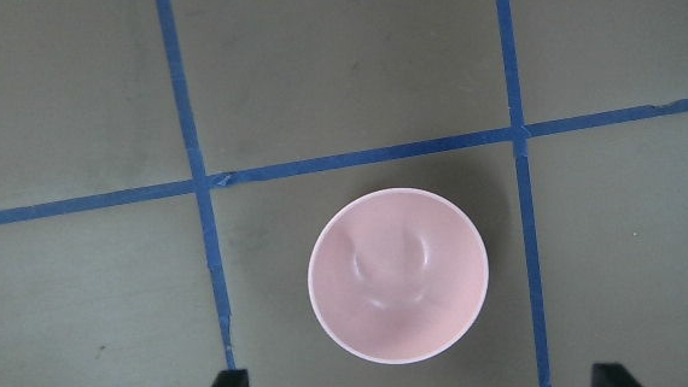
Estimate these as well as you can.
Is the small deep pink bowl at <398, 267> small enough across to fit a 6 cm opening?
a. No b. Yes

a

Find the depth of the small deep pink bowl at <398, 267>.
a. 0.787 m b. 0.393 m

b

